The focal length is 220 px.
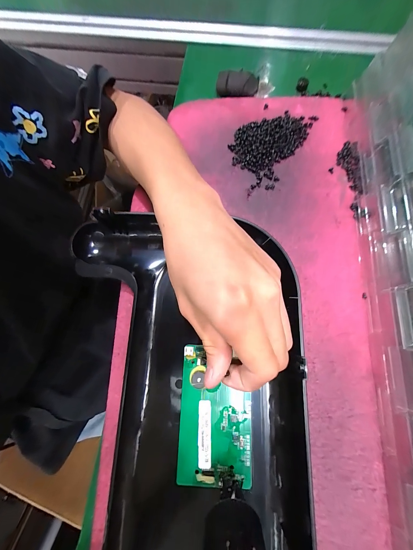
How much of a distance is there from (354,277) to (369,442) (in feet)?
0.478

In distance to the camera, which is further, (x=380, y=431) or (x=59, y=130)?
(x=59, y=130)

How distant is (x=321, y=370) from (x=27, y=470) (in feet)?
1.981

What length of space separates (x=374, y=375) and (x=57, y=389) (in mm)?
400

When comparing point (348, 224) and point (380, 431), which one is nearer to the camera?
point (380, 431)

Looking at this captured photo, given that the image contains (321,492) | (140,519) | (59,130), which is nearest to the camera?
(321,492)

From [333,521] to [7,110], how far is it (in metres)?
0.437

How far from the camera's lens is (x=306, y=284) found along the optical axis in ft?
0.730

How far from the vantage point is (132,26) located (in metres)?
0.330

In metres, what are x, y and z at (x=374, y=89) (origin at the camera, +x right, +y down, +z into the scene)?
(0.197, -0.218, 0.260)

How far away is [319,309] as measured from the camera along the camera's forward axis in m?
0.217

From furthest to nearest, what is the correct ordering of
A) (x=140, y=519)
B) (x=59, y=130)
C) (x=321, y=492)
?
(x=140, y=519), (x=59, y=130), (x=321, y=492)

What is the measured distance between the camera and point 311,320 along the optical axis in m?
0.215

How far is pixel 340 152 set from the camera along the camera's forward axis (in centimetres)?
25.5

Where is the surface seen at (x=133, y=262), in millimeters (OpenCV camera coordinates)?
(-75, -13, 226)

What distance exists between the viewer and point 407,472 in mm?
171

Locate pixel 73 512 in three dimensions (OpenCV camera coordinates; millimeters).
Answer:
(-241, 431, 400)

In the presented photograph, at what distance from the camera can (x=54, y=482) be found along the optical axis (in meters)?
0.439

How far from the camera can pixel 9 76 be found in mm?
183

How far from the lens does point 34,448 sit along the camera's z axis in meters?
0.317

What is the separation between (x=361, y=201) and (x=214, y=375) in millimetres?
242

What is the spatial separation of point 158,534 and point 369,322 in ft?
1.032

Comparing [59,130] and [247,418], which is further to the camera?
[59,130]
